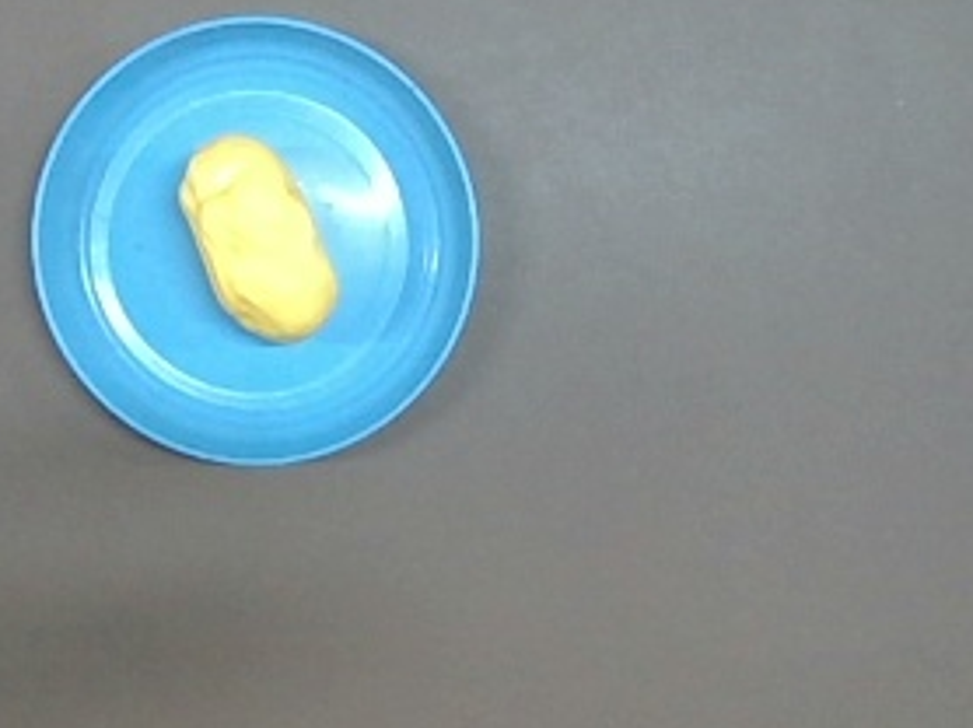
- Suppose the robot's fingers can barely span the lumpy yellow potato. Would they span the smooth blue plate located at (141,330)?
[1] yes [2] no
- [2]
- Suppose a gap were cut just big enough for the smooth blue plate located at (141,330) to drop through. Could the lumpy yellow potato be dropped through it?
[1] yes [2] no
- [1]
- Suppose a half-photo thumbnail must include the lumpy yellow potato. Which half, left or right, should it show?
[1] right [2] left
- [2]
